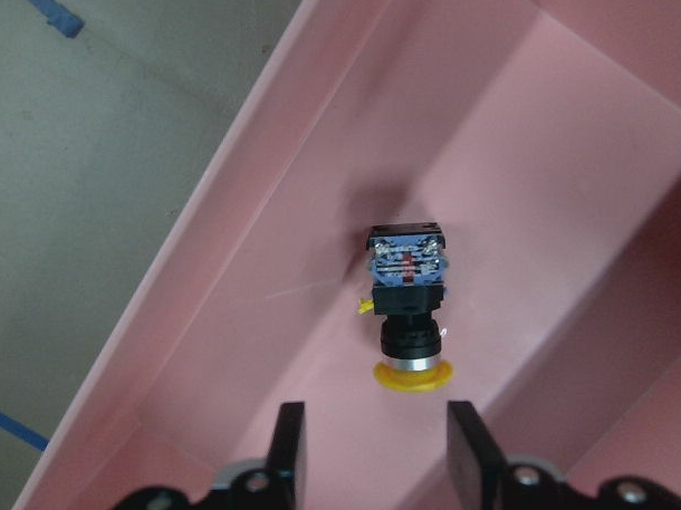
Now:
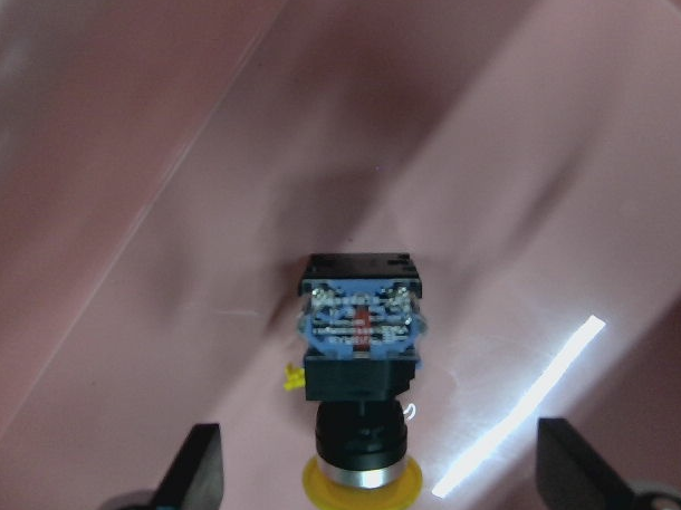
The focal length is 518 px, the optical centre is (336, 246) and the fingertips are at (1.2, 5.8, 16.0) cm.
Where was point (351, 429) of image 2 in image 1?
[404, 332]
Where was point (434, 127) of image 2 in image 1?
[449, 139]
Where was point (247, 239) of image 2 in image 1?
[329, 219]
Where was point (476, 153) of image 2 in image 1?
[478, 154]
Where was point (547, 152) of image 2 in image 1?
[526, 151]
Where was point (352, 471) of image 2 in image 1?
[406, 360]
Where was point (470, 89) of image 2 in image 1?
[471, 112]
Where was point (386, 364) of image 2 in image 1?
[424, 288]
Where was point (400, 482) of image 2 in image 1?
[437, 369]
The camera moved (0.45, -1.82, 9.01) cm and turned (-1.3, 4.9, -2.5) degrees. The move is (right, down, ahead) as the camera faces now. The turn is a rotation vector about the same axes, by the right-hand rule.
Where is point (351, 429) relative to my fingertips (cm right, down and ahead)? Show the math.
In image 1: (404, 332)
Lens distortion: small
Corrected for the turn = (404, 332) rotated by (1.3, -4.9, 2.5) degrees = (356, 321)
Parallax in y = 321 - 429 = -108 px
Pixels from centre = 321 - 246 = 75 px
Depth = (focal length * move down - pixels from centre * move ahead) / parallax = (518 * (-1.82) - 75 * 9.01) / (-108) = (-942.76 - 675.75) / (-108) = -1618.51 / (-108) = 15.0 cm
Right of the camera = (x - centre x) * depth / focal length = (351 - 336) * 15.0 / 518 = 0.4 cm
Down from the camera = (y - centre y) * depth / focal length = (429 - 246) * 15.0 / 518 = 5.3 cm
From the fingertips = (right, down, depth) - fingertips = (0.4, 5.3, 15.0) - (1.2, 5.8, 16.0) = (-0.8, -0.5, -1.0) cm
Between the fingers? yes
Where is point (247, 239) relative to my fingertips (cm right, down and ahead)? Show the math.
In image 1: (329, 219)
Lens distortion: small
Corrected for the turn = (329, 219) rotated by (1.3, -4.9, 2.5) degrees = (286, 206)
Parallax in x = 286 - 247 = 39 px
Pixels from centre = 286 - 336 = -50 px
Depth = (focal length * move right - pixels from centre * move ahead) / parallax = (518 * 0.45 - (-50) * 9.01) / 39 = (233.1 - (-450.5)) / 39 = 683.6 / 39 = 17.5 cm
Right of the camera = (x - centre x) * depth / focal length = (247 - 336) * 17.5 / 518 = -3.0 cm
Down from the camera = (y - centre y) * depth / focal length = (239 - 246) * 17.5 / 518 = -0.2 cm
From the fingertips = (right, down, depth) - fingertips = (-3.0, -0.2, 17.5) - (1.2, 5.8, 16.0) = (-4.2, -6.0, 1.5) cm
Between the fingers? no
